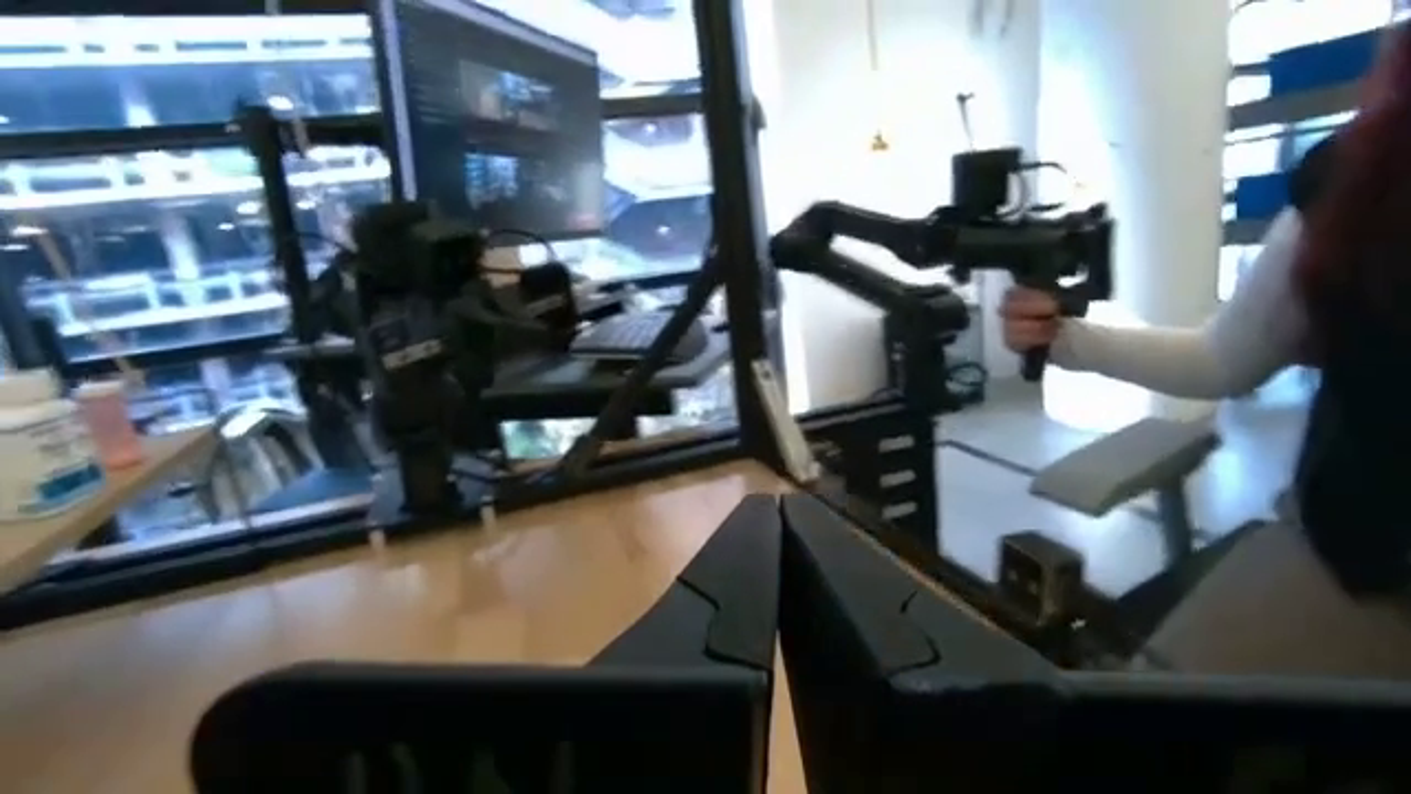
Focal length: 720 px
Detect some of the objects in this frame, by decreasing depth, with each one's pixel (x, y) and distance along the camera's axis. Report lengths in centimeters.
1. blue storage bin: [1341, 60]; 247.6 cm
2. black computer monitor: [492, 120]; 108.5 cm
3. black drawer unit: [878, 459]; 89.8 cm
4. grey bench: [1147, 455]; 78.7 cm
5. pink cup: [102, 404]; 50.6 cm
6. white plastic container: [49, 464]; 42.4 cm

